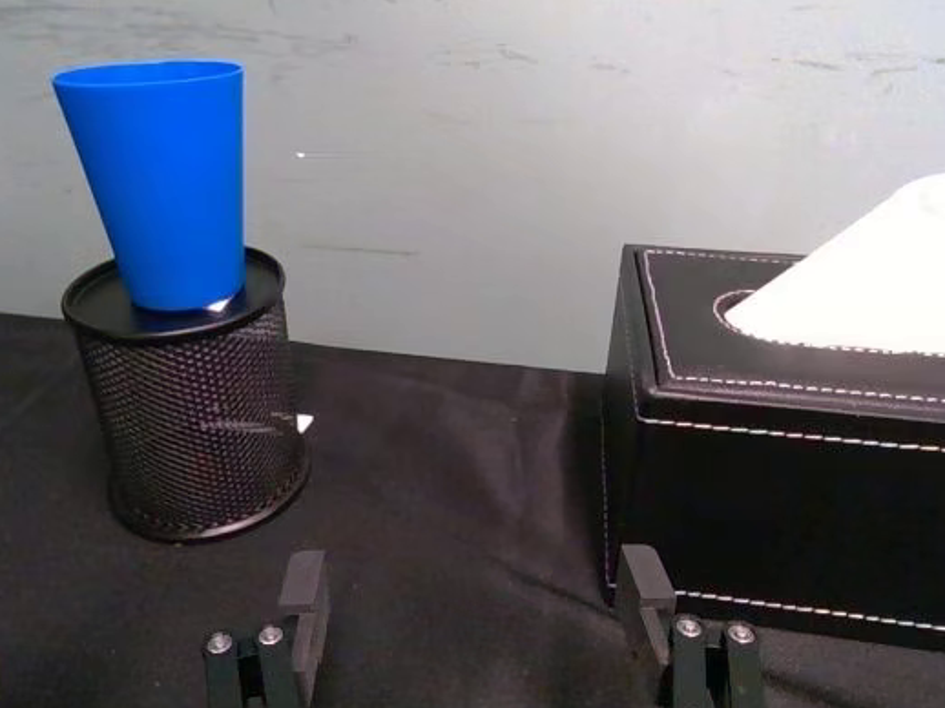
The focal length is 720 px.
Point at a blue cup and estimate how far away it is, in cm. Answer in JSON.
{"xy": [155, 126], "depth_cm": 22.7}
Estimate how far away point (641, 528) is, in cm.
23.3
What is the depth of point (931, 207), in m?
0.232
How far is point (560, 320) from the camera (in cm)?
68.7
